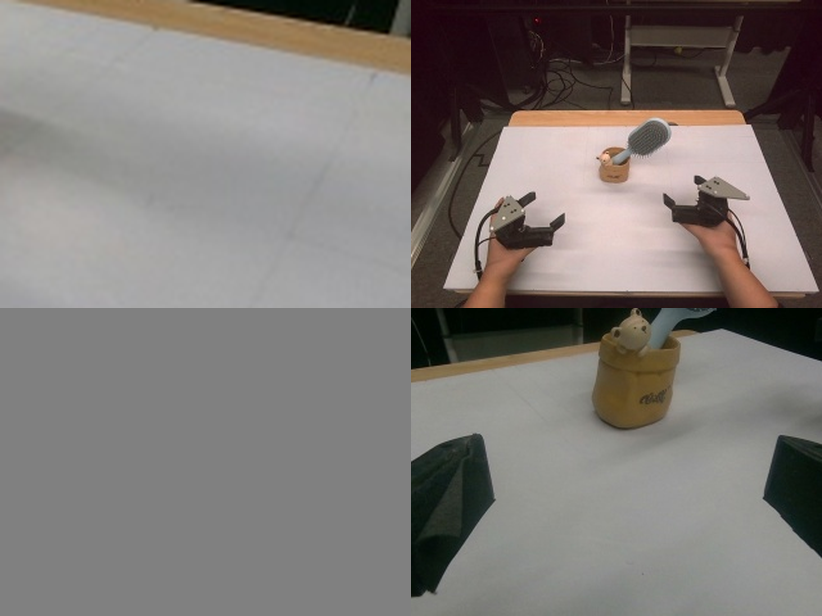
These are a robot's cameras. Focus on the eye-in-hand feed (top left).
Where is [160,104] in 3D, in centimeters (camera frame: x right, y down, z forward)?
(-2.2, -2.3, 32.8)

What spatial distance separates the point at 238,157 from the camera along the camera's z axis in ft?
0.961

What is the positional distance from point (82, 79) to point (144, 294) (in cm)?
15.7

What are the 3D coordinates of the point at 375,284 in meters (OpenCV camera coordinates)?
(0.053, 0.043, 0.234)

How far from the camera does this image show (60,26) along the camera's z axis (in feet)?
1.322

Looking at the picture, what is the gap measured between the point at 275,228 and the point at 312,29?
24.2 cm

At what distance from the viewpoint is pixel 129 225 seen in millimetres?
246

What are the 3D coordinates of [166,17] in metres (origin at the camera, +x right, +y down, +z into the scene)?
(-0.027, -0.088, 0.455)

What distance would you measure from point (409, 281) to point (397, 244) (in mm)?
19

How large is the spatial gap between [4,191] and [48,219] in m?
0.026

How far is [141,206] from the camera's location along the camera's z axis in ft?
0.843

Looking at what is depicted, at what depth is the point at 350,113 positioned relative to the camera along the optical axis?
333mm

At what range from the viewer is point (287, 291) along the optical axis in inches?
8.94

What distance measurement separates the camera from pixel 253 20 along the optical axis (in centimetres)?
46.7

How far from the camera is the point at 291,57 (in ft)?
1.259

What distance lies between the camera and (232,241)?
0.807 feet
